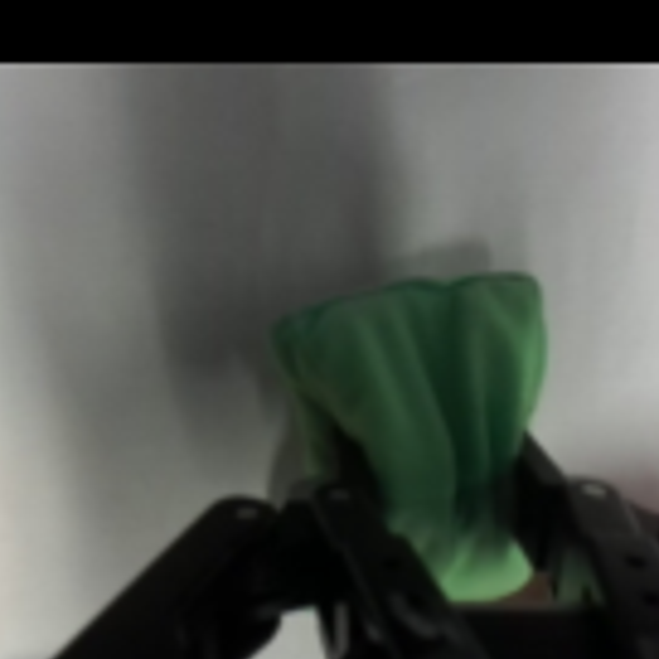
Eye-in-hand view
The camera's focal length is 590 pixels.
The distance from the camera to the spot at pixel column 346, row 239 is 18.8 centimetres.
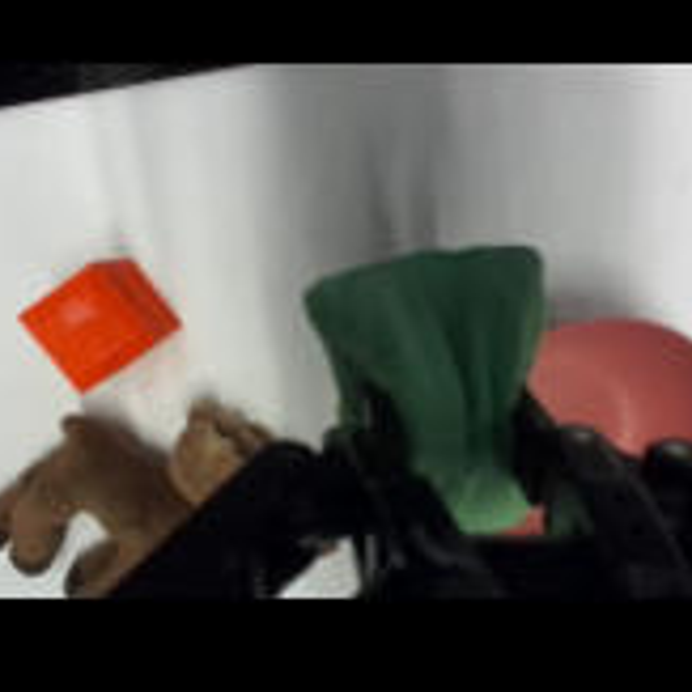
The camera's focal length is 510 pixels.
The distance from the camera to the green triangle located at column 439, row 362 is 14.0 centimetres.
